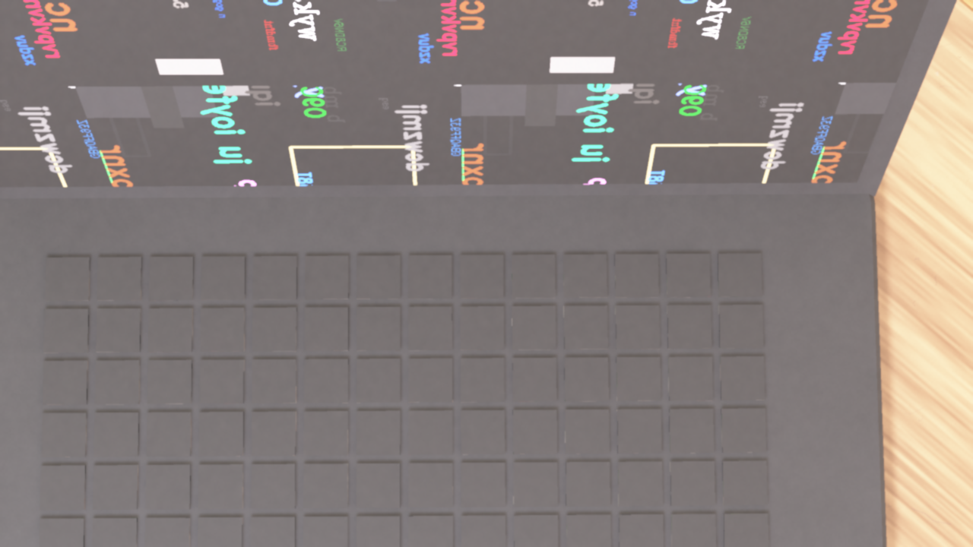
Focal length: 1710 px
**Question:** What's the range from the camera to point 71,526? In millimeters, please. Answer in a sentence.
**Answer:** The camera sees point 71,526 at a depth of 615 mm.

**Question:** What's the range from the camera to the laptop located at 447,270? In millimeters, please. Answer in a sentence.
**Answer:** The camera sees the laptop located at 447,270 at a depth of 627 mm.

**Question:** What's the range from the camera to point 679,388? In millimeters, please. Answer in a sentence.
**Answer:** The camera sees point 679,388 at a depth of 622 mm.

**Question:** What's the range from the camera to point 211,532? In millimeters, please. Answer in a sentence.
**Answer:** The camera sees point 211,532 at a depth of 615 mm.

